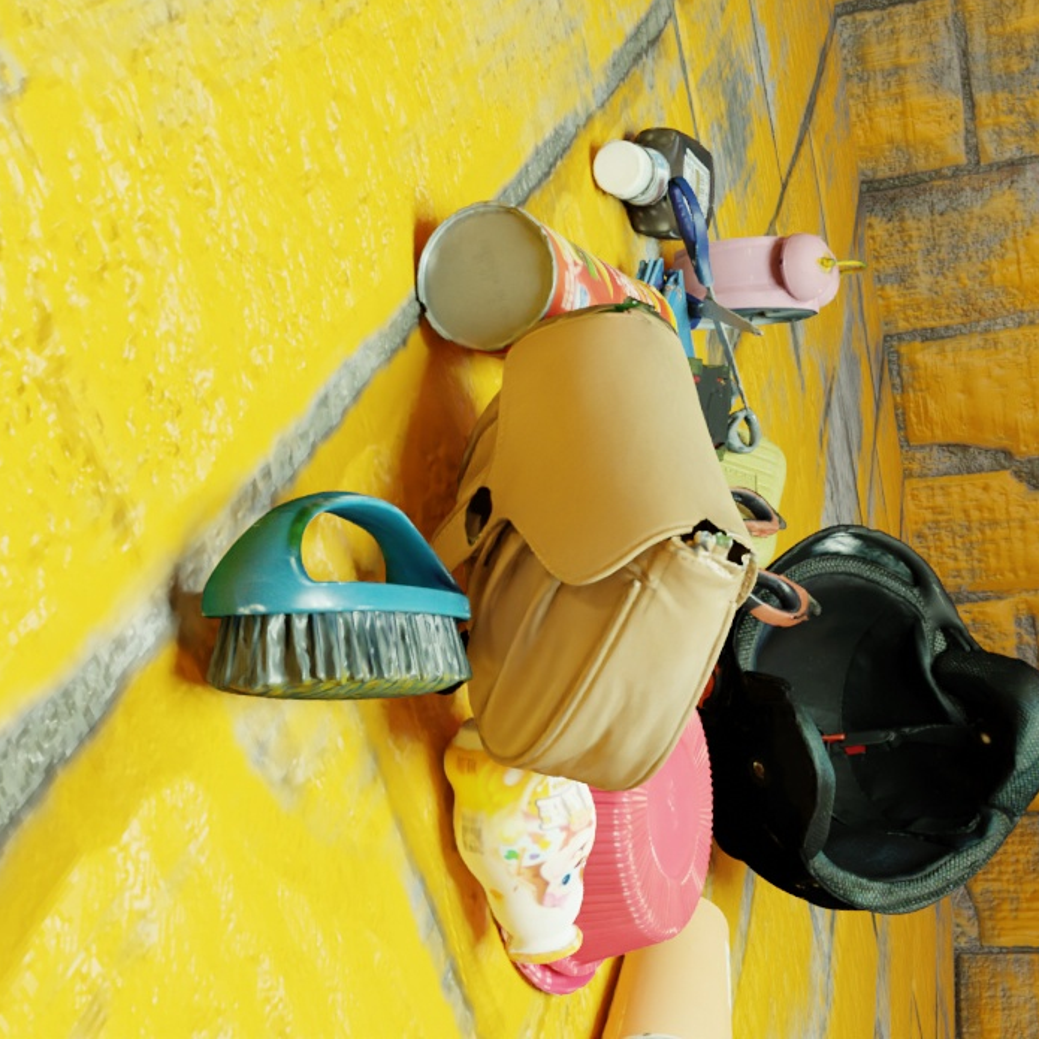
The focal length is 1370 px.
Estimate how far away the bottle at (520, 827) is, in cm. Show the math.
Edge pixels: (475, 725), (510, 959)
Real span across the line of sight ≈ 10.6 cm
Span in the image = √((510 - 475)² + (959 - 725)²) = 237 px
Depth = focal length × real span / span in the image = 1370 × 10.6 / 237 = 61.3 cm
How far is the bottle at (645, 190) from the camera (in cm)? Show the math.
Edge pixels: (593, 178), (714, 178)
Real span across the line of sight ≈ 8.8 cm
Span in the image = 714 - 593 = 121 px
Depth = focal length × real span / span in the image = 1370 × 8.8 / 121 = 99.6 cm
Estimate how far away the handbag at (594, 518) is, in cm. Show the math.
Edge pixels: (541, 325), (641, 783)
Real span across the line of sight ≈ 19.7 cm
Span in the image = √((641 - 541)² + (783 - 325)²) = 469 px
Depth = focal length × real span / span in the image = 1370 × 19.7 / 469 = 57.5 cm
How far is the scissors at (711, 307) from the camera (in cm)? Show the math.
Edge pixels: (673, 178), (748, 407)
Real span across the line of sight ≈ 16.8 cm
Span in the image = √((748 - 673)² + (407 - 178)²) = 241 px
Depth = focal length × real span / span in the image = 1370 × 16.8 / 241 = 95.5 cm
